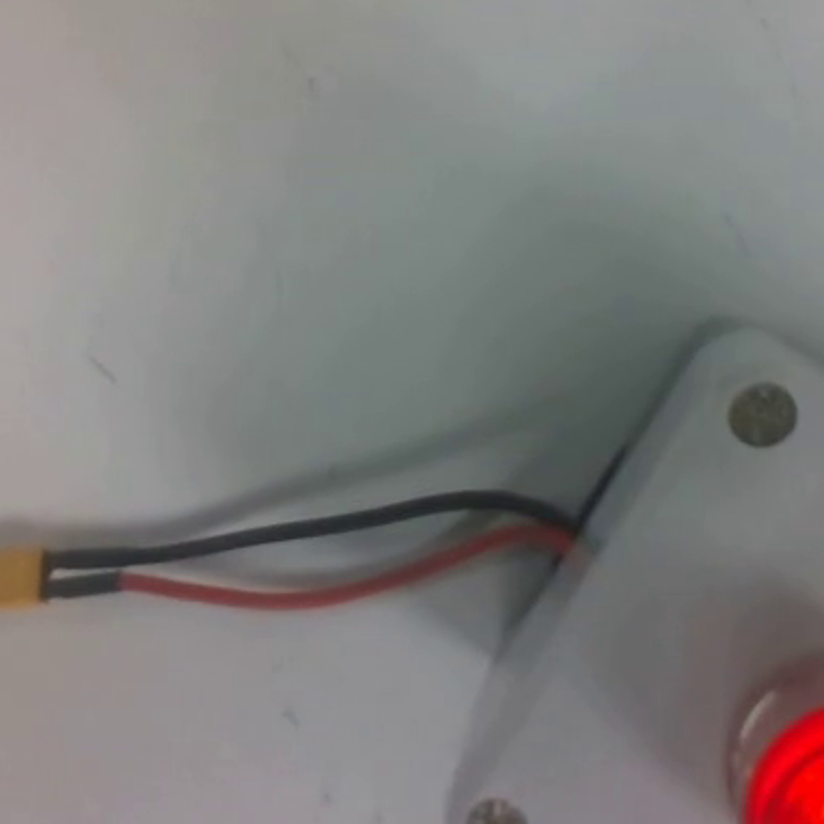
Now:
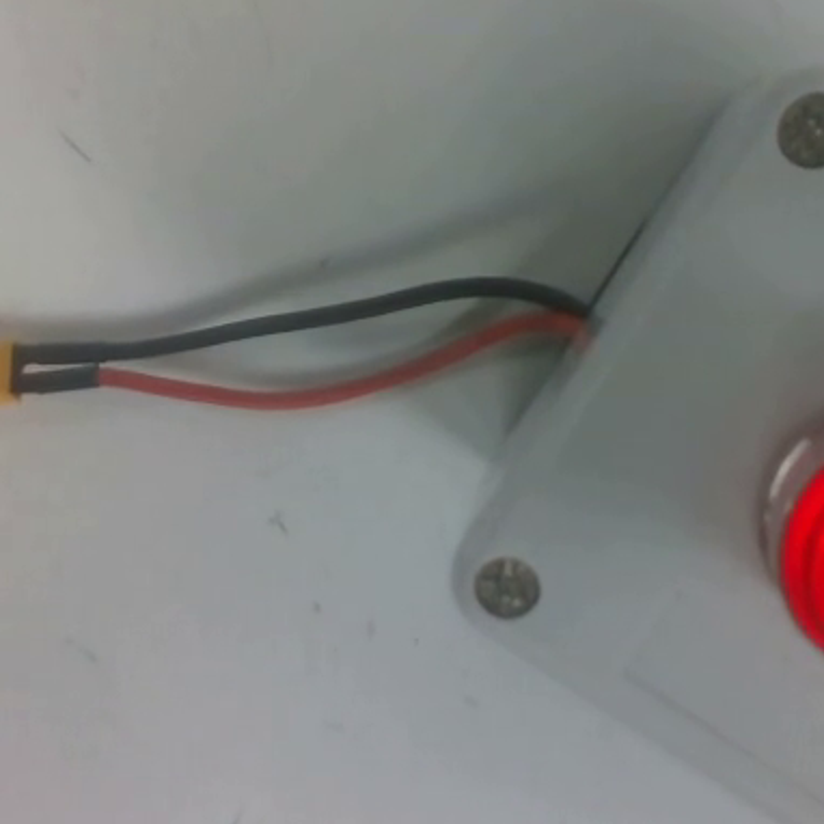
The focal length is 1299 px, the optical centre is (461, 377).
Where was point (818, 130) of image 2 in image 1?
[765, 414]
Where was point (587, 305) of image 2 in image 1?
[576, 521]
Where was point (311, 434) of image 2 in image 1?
[320, 632]
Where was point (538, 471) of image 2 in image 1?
[522, 717]
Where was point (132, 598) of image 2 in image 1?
[153, 788]
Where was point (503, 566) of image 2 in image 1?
[493, 806]
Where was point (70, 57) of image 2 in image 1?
[96, 289]
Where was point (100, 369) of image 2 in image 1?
[122, 574]
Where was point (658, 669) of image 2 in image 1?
out of view
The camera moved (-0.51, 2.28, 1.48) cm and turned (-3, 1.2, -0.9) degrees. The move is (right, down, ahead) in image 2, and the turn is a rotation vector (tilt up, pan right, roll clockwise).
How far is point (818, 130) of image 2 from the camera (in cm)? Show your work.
Same point in image 1: (765, 414)
Lens distortion: small
With the camera's turn undone = (765, 414) rotated by (3, -1.2, 0.9) degrees = (736, 350)
Shift in y = 350 − 130 = 220 px
Pixels from centre = 350 − 377 = -27 px
Depth = (focal length × move down − pixels from centre × move ahead) ÷ shift = (1299 × 2.28 − (-27) × 1.48) ÷ 220 = (2961.72 − (-39.96)) ÷ 220 = 3001.68 ÷ 220 = 13.6 cm
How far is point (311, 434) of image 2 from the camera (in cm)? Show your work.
Same point in image 1: (320, 632)
Lens distortion: small
With the camera's turn undone = (320, 632) rotated by (3, -1.2, 0.9) degrees = (290, 560)
Shift in y = 560 − 434 = 126 px
Pixels from centre = 560 − 377 = 183 px
Depth = (focal length × move down − pixels from centre × move ahead) ÷ shift = (1299 × 2.28 − 183 × 1.48) ÷ 126 = (2961.72 − 270.84) ÷ 126 = 2690.88 ÷ 126 = 21.4 cm
